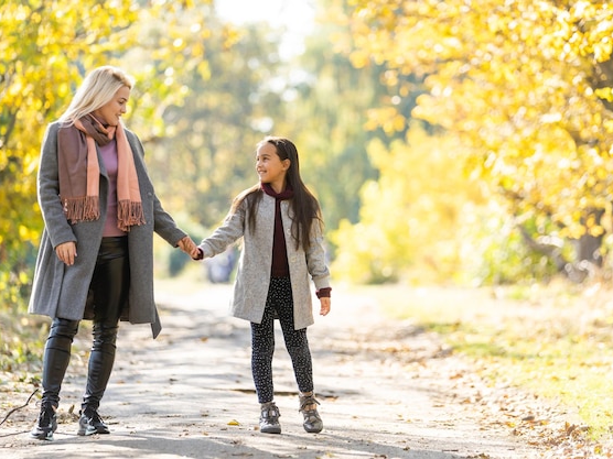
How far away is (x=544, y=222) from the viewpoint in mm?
39924

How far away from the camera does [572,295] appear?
33635 mm

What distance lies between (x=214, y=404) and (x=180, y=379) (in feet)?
9.39

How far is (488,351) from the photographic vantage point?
22177 millimetres

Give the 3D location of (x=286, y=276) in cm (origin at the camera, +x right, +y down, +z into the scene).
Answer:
(-12, 28, 1251)

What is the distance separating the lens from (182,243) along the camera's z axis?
12.4 m

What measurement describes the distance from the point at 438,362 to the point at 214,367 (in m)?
3.32

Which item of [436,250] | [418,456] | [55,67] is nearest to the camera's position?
[418,456]

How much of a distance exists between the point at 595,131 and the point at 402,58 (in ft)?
23.6

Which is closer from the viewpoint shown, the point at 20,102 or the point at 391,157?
the point at 20,102

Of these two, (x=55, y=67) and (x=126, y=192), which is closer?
(x=126, y=192)

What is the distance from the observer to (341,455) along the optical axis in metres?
11.1

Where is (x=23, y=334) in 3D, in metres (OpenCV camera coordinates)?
(-2.79, 1.03, 21.23)

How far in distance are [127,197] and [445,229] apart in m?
39.0

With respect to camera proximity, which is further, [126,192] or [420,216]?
[420,216]

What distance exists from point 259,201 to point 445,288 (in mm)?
32854

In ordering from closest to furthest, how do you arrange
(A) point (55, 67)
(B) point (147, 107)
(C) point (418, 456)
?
1. (C) point (418, 456)
2. (A) point (55, 67)
3. (B) point (147, 107)

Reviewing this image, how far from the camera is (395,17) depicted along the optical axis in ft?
83.1

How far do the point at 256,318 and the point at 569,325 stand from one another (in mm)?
14168

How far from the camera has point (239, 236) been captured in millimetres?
12565

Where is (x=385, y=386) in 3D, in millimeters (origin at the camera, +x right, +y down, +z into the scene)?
(659, 1318, 17998)

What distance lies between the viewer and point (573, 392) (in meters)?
15.8

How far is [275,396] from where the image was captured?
1624 centimetres
